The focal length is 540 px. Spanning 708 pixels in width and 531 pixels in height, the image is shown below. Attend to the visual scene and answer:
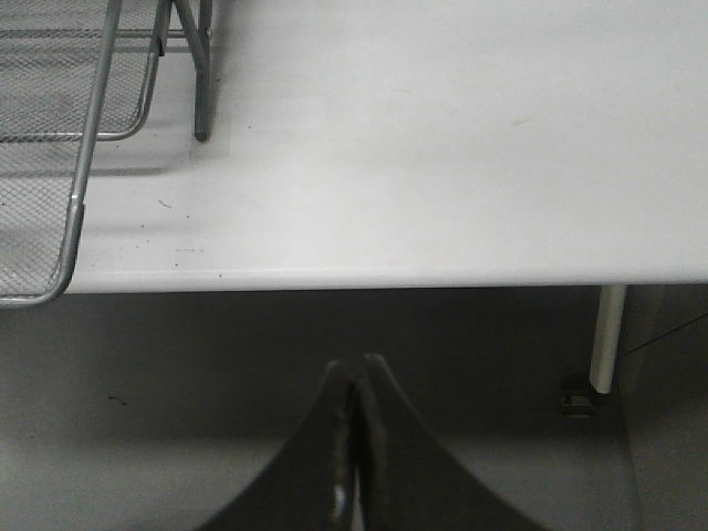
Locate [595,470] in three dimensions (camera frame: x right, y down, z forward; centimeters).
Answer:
(44.3, 39.4, 99.3)

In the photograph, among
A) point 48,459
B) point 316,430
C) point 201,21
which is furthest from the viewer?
point 48,459

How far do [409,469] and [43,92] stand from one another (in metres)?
0.458

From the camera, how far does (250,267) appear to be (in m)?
0.381

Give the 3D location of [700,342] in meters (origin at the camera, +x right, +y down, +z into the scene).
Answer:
(0.450, 0.115, 0.706)

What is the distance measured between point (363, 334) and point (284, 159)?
733 millimetres

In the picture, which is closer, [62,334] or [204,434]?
[204,434]

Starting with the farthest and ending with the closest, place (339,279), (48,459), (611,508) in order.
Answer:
(48,459), (611,508), (339,279)

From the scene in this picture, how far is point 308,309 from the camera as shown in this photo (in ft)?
3.671

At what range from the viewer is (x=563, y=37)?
451 mm

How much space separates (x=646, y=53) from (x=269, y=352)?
0.845 m

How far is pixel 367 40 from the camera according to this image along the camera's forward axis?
0.454 metres

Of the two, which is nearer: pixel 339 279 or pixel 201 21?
pixel 339 279

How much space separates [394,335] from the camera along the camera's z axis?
1.100 meters

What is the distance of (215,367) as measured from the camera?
3.565 ft

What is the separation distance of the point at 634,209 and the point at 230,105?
31.1cm

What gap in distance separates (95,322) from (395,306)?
0.618 m

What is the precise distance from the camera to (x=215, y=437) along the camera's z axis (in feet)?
3.429

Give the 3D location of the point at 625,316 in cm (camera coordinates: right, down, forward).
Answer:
(45.8, 10.7, 91.4)

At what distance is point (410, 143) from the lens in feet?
1.364

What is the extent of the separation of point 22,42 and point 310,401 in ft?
2.593

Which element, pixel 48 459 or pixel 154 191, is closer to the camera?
pixel 154 191

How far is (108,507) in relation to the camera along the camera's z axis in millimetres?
1008
